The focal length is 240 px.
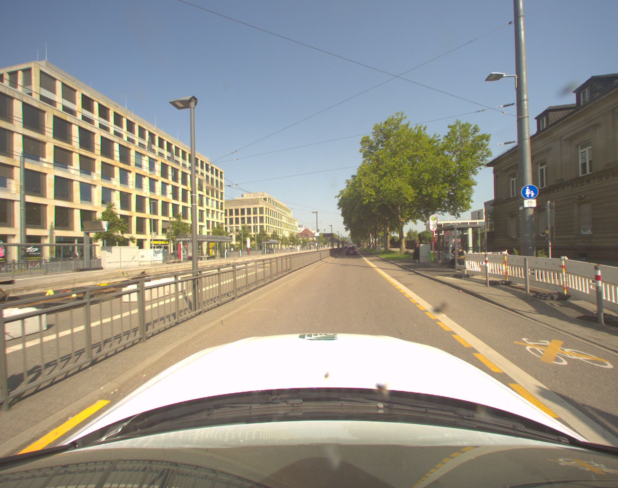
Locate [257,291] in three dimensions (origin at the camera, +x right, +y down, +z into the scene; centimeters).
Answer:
(-164, 151, 761)

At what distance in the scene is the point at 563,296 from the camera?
5.99m

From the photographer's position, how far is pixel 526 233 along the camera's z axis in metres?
20.2

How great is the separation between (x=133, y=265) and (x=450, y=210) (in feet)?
128

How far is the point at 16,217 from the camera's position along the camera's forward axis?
26606mm

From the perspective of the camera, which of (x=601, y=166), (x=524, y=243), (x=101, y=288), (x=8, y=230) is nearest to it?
(x=101, y=288)

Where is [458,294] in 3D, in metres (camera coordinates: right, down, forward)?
(4.77, 1.59, 7.37)

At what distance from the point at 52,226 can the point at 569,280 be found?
44.8 m

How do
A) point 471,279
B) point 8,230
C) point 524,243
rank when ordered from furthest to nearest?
point 8,230, point 524,243, point 471,279

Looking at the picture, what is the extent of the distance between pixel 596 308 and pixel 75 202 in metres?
46.4

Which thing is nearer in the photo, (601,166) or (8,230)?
(601,166)

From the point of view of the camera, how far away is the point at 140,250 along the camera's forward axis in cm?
2070

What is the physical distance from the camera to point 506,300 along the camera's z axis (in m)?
6.25

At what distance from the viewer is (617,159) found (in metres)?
13.0

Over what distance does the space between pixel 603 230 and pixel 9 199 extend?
168 ft

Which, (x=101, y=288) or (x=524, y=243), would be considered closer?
(x=101, y=288)

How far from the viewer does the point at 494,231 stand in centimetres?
2510

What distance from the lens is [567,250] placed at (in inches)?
637

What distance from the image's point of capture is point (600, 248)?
45.6 feet

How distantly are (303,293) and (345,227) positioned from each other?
56.3m

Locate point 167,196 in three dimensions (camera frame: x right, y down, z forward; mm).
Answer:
(-28027, -9430, 47866)

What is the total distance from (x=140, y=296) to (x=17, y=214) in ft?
111

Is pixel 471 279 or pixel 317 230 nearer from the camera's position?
pixel 471 279
